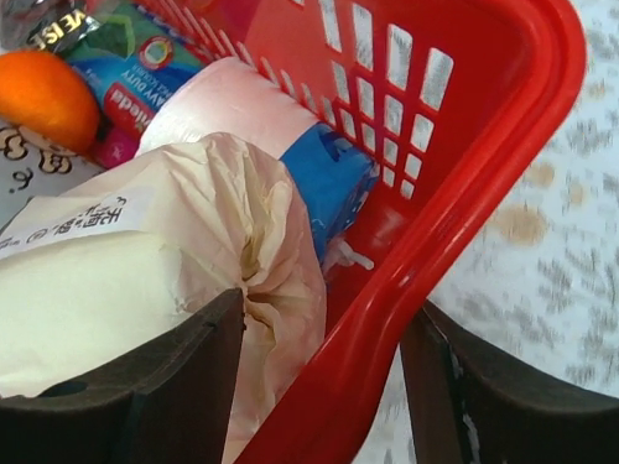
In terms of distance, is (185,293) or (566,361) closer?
(185,293)

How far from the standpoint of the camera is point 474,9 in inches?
5.10

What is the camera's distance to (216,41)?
27.8cm

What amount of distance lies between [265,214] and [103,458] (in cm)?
13.1

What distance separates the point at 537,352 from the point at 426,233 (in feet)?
0.818

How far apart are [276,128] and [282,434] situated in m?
0.172

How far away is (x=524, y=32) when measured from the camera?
0.399 feet

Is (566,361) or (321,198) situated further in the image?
(566,361)

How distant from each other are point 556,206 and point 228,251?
9.86 inches

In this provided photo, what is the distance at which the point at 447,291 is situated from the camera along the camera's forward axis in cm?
33.4

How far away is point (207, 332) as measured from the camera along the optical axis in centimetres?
10.6

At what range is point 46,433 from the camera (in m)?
0.047

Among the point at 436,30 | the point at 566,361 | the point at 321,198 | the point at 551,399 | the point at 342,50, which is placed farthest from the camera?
the point at 566,361

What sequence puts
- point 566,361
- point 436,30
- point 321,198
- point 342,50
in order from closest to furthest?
point 436,30
point 342,50
point 321,198
point 566,361

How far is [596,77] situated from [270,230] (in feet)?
0.917

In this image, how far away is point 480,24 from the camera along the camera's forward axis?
0.433ft

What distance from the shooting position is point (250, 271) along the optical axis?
180 mm

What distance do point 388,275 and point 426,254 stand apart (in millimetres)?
10

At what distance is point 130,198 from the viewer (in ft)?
0.554

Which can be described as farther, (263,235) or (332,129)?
(332,129)

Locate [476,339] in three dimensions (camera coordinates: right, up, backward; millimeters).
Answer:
(35, -23, -101)

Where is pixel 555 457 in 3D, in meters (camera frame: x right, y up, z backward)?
(0.026, -0.024, -0.050)

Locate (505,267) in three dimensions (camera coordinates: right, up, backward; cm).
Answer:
(13.4, -2.4, -32.7)
